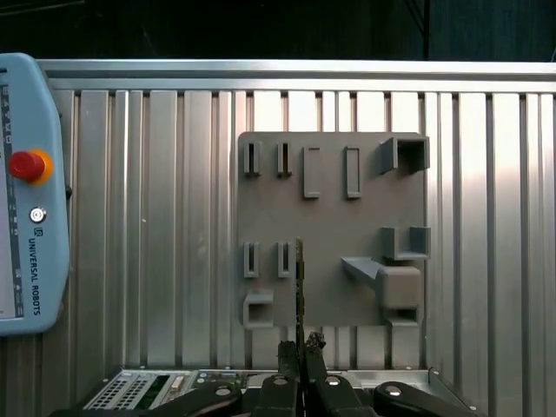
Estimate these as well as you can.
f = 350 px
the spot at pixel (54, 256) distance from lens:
13.8 in
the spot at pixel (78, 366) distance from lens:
15.1 in
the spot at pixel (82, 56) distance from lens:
47.2 in
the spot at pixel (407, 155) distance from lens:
15.2 in
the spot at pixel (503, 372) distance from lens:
15.3 in
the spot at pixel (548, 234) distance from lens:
15.4 in
